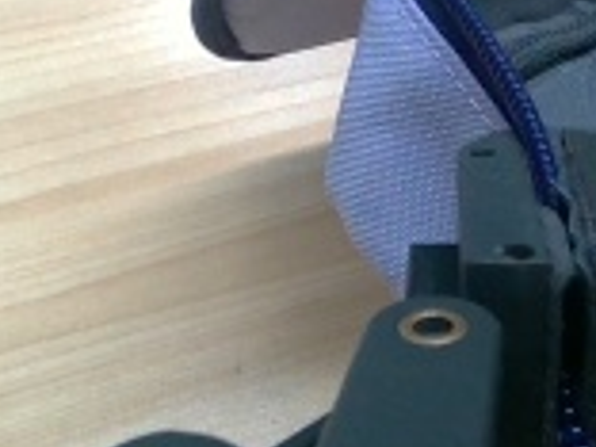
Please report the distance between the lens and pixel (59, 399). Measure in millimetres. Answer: approximately 227 millimeters
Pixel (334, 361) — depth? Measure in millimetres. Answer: approximately 229 millimeters
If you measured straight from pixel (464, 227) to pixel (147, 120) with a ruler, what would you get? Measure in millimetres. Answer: approximately 207 millimeters
